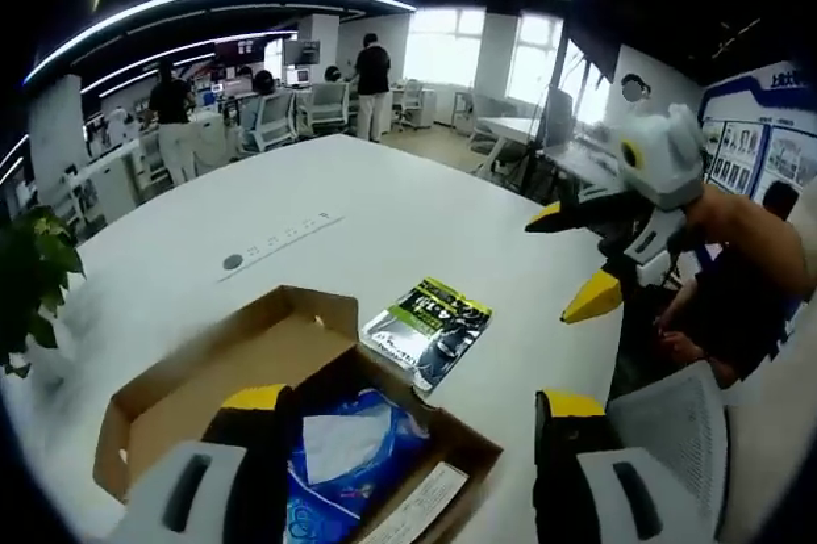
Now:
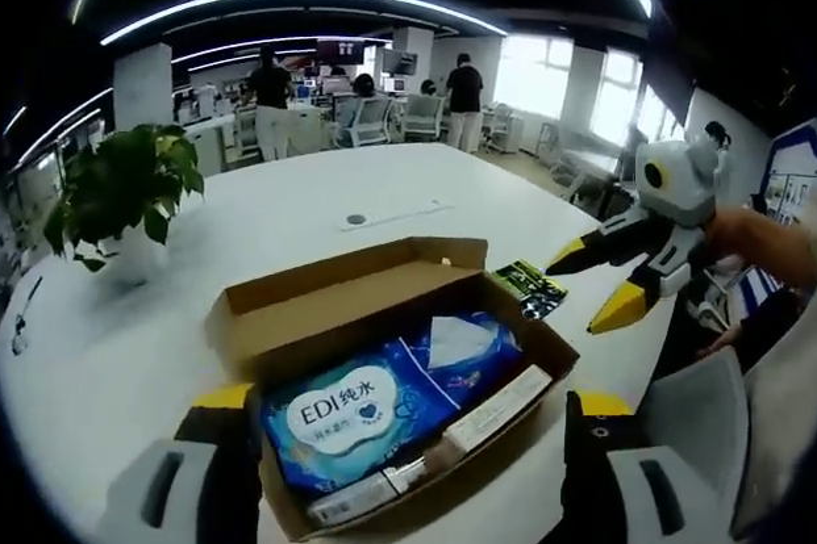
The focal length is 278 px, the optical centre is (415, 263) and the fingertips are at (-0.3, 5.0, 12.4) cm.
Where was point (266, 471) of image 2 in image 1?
out of view
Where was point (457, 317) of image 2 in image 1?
[333, 413]
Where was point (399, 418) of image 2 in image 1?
[296, 538]
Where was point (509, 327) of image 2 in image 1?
[405, 409]
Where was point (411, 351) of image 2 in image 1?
[287, 461]
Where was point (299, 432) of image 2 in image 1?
out of view
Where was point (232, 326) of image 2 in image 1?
[126, 438]
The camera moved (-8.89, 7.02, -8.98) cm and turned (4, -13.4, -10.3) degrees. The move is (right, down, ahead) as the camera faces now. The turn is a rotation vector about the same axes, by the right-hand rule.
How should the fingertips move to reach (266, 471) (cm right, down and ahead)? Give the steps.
Same point in image 1: out of view, so can't triangulate
Depth: about 13.2 cm
Right of the camera: about -10.5 cm
Down from the camera: about 14.6 cm
Offset = (right, down, depth) - fingertips = (-10.5, 14.6, 13.2) - (-0.3, 5.0, 12.4) = (-10.2, 9.6, 0.8) cm
Is that point where the fingertips would close? no
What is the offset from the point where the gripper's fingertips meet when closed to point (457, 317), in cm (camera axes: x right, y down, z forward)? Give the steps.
Same point in image 1: (333, 413)
Lens distortion: too large to triangulate
Depth: about 30.7 cm
Right of the camera: about 4.7 cm
Down from the camera: about 6.1 cm
Offset = (right, down, depth) - fingertips = (4.7, 6.1, 30.7) - (-0.3, 5.0, 12.4) = (5.0, 1.1, 18.3) cm
Is that point where the fingertips would close? no
